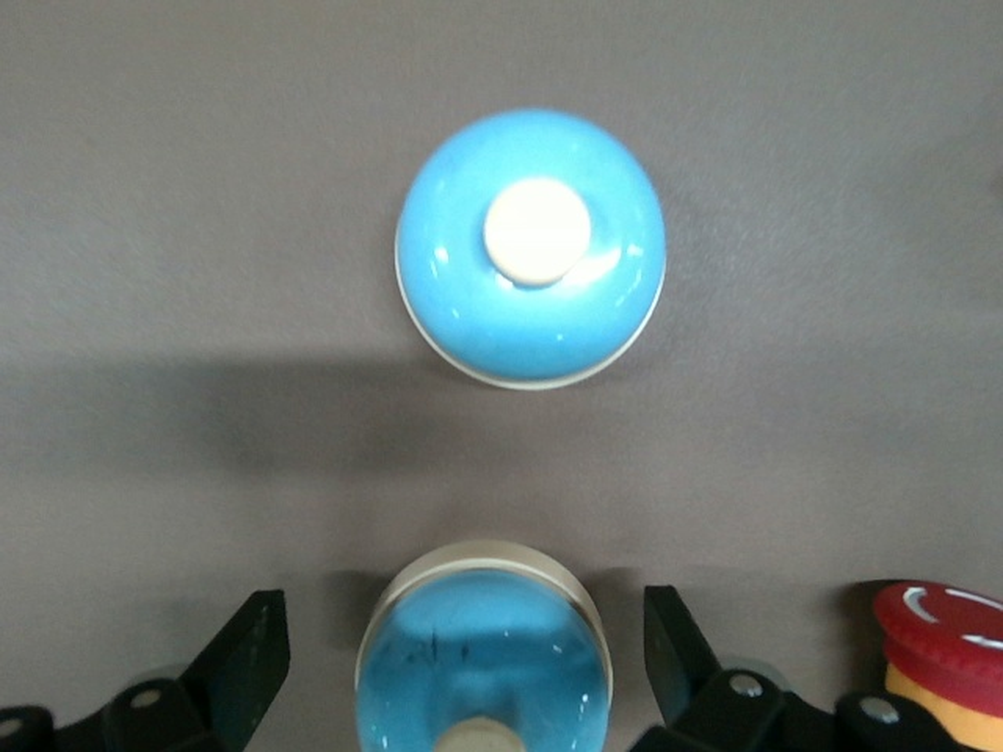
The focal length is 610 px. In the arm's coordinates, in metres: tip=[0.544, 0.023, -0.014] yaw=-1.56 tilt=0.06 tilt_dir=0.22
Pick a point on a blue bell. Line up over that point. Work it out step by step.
Blue bell: at (483, 649)
Where the gripper would land: (465, 599)
Gap right in the picture: about 0.007 m
Gap up in the picture: about 0.008 m (measured parallel to the ground, though from here the point appears below the landing spot)
Picture right, in the arm's axes = (cos(yaw), sin(yaw)) = (cos(-1.56), sin(-1.56)) = (0.011, -1.000)
Picture up, in the arm's axes = (-sin(yaw), cos(yaw)) = (1.000, 0.011)
Move = gap right * picture right + gap up * picture up = 0.007 * (0.011, -1.000) + 0.008 * (1.000, 0.011) = (0.008, -0.007) m
Goal = tip + move = (0.544, 0.023) + (0.008, -0.007) = (0.552, 0.016) m
Distance to move = sqrt(0.008^2 + (-0.007)^2) = 0.011 m
Lined up to begin with (within 0.02 m)? 0.011 < 0.02, so yes
